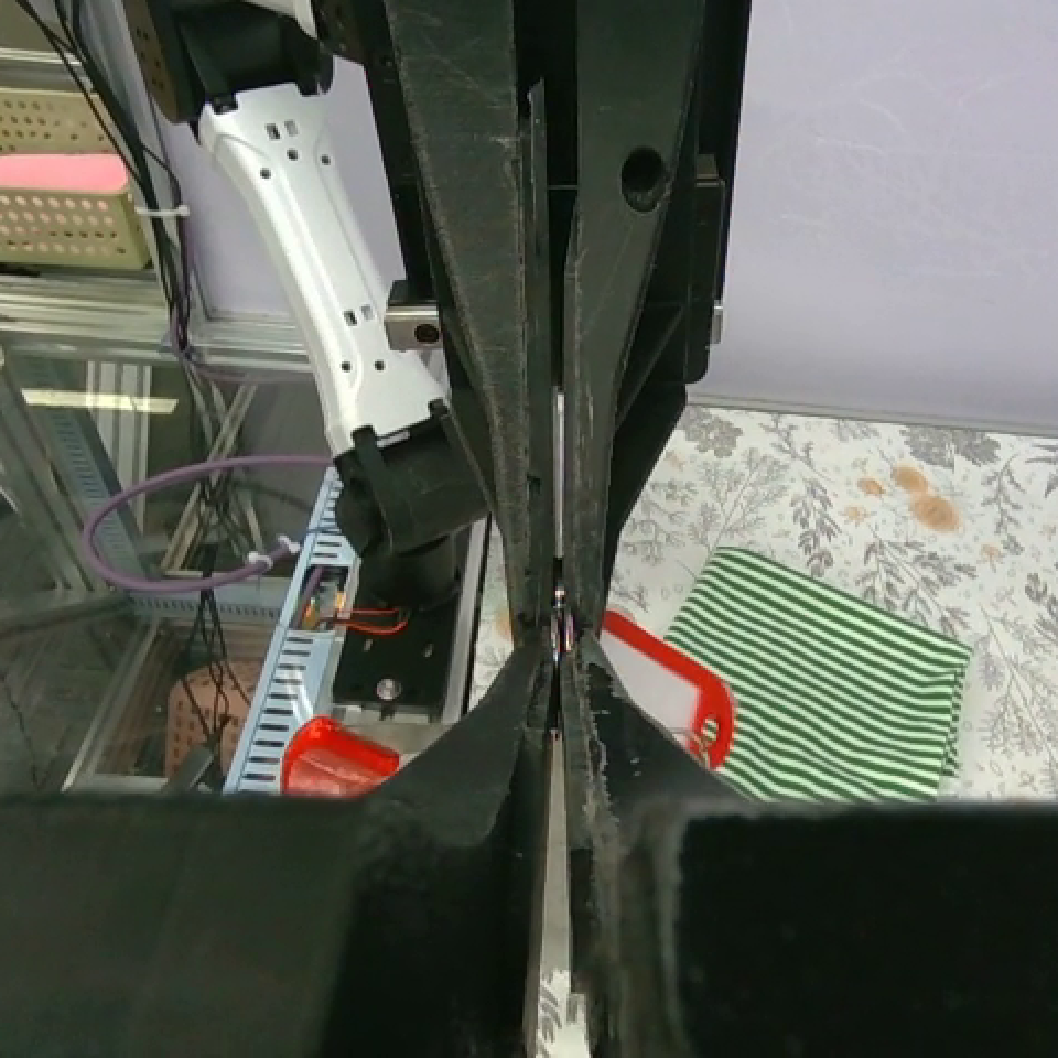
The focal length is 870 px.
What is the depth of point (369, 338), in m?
0.476
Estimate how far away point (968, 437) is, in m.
0.769
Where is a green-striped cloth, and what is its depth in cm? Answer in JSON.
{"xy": [849, 693], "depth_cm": 56.0}
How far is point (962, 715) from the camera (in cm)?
57.0
